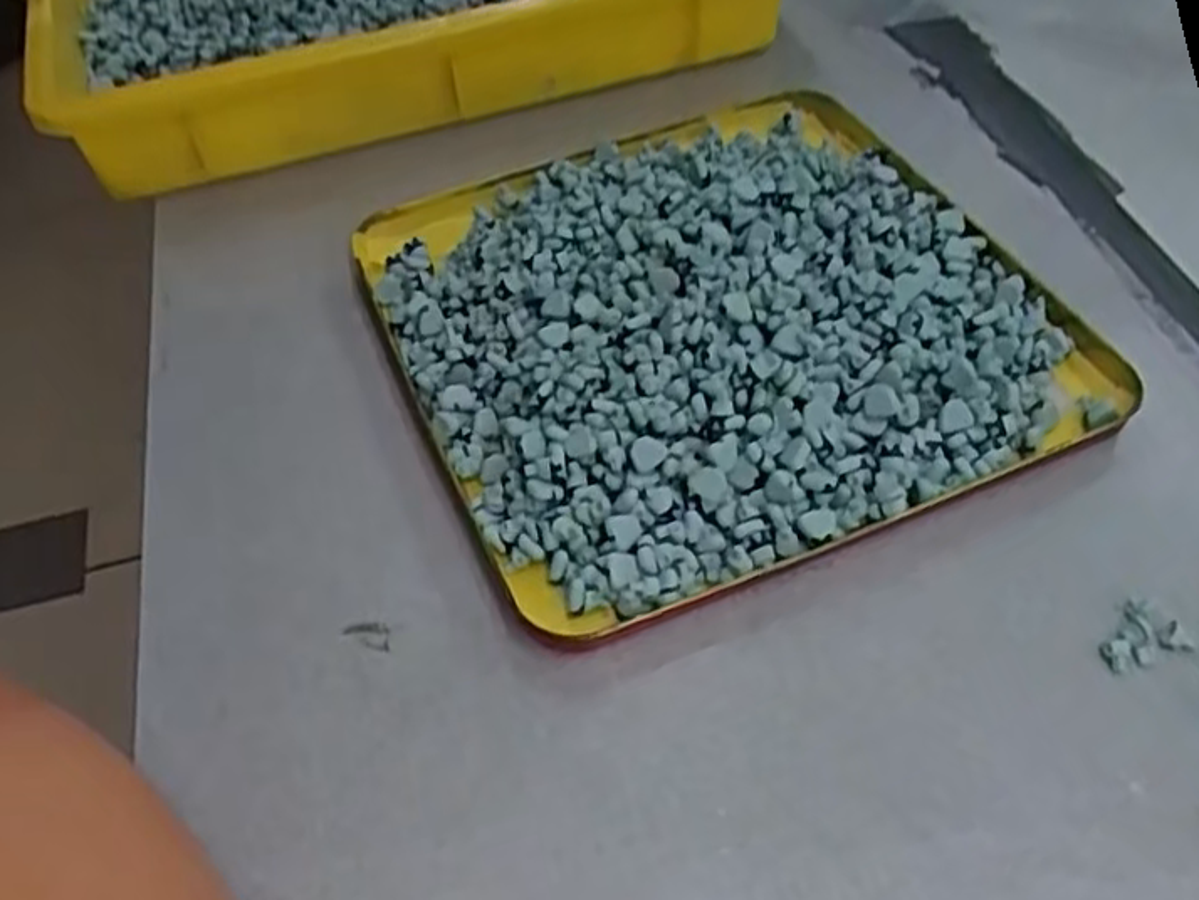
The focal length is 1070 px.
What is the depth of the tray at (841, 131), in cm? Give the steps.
Edges: (502, 587), (1115, 348)
Physical size ≈ 25.7 cm
Apparent size = √((1115 − 502)² + (587 − 348)²) = 658 px
Distance from the camera = focal length × physical size ÷ apparent size = 1070 × 25.7 ÷ 658 = 41.8 cm
